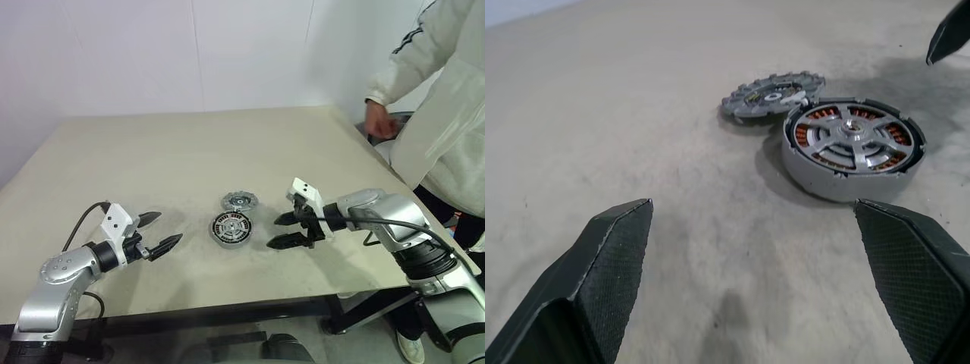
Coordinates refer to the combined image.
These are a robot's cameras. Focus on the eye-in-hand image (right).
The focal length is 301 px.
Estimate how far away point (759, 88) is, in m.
0.279
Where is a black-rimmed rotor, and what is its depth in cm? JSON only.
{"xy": [854, 136], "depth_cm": 20.7}
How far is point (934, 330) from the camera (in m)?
0.064
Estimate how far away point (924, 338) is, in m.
0.068
